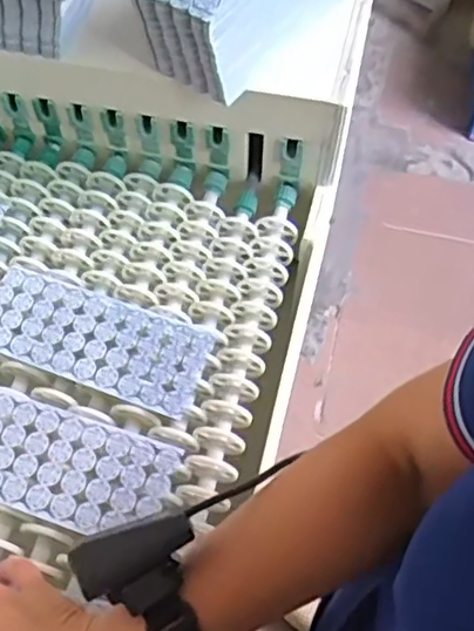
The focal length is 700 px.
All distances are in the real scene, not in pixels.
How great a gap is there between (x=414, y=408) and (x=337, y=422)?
3.922 ft

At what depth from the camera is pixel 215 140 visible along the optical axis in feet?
2.224

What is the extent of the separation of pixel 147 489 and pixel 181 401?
0.076 m

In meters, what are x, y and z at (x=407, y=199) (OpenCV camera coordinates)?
(0.435, -0.297, 1.832)

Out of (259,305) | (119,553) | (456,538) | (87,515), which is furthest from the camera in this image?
(259,305)

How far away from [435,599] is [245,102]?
1.527 ft

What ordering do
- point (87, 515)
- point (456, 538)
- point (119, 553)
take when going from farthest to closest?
point (87, 515) → point (119, 553) → point (456, 538)

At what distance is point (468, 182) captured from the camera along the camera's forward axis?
6.066ft

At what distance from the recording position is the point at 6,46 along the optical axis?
2.086ft

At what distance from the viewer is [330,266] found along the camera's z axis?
5.701ft

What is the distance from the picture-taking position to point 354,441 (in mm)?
411

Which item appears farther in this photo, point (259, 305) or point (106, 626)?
point (259, 305)

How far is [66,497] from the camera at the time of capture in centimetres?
51.1

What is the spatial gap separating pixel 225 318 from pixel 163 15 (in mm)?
260

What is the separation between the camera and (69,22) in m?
0.610

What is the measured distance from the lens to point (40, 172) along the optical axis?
70.2cm

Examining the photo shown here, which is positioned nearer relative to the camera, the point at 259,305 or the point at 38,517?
the point at 38,517

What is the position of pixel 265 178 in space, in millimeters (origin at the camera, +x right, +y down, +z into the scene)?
(28, -138, 710)

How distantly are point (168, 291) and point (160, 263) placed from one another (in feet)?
0.120

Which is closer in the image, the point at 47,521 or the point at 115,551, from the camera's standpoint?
the point at 115,551

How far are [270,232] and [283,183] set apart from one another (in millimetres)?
62

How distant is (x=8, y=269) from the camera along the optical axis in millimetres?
628

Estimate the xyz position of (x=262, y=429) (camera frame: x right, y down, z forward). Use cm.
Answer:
(2.0, 9.5, 58.3)
